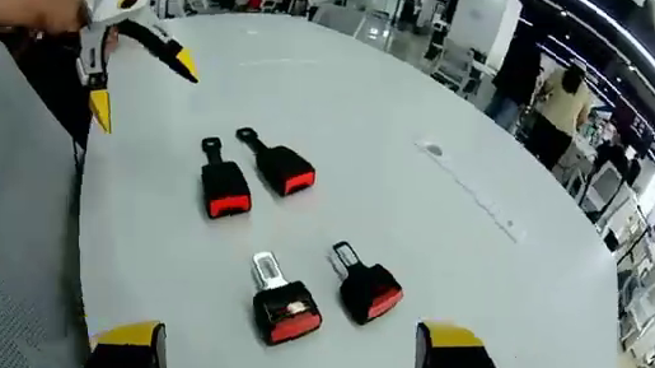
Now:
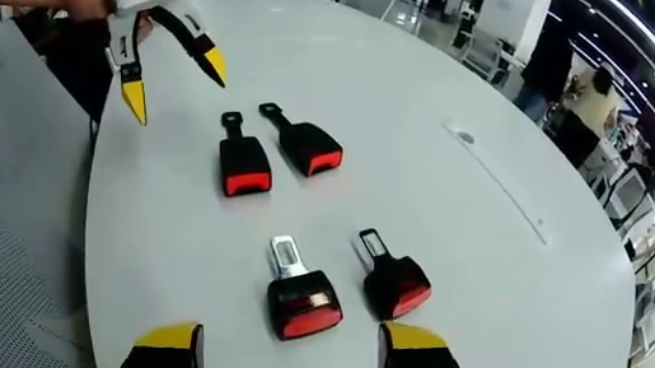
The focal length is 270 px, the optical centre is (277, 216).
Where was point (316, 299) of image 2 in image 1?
[295, 307]
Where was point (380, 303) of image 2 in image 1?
[356, 307]
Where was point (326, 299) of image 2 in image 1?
[305, 306]
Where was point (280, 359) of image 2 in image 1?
[269, 363]
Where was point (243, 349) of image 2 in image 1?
[234, 355]
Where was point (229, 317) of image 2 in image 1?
[219, 327]
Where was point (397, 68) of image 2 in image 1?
[367, 86]
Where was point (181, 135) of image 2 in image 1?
[164, 161]
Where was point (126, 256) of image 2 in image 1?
[120, 275]
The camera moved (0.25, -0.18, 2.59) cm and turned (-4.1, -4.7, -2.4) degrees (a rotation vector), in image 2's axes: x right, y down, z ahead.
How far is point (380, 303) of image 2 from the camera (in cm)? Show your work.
In image 1: (356, 307)
Lens distortion: too large to triangulate
Depth ≈ 21.6 cm
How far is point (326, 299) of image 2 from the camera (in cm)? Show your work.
In image 1: (305, 306)
Lens distortion: small
Without the rotation = (305, 306) rotated by (4.1, 4.7, 2.4) degrees = (323, 287)
Shift in y = 287 - 299 = -12 px
Pixels from centre = 287 - 216 = 71 px
Depth = (focal length · move down - pixels from centre · move ahead) / shift = (270 · (-0.18) - 71 · 2.59) / (-12) = (-48.6 - 183.89) / (-12) = -232.49 / (-12) = 19.4 cm
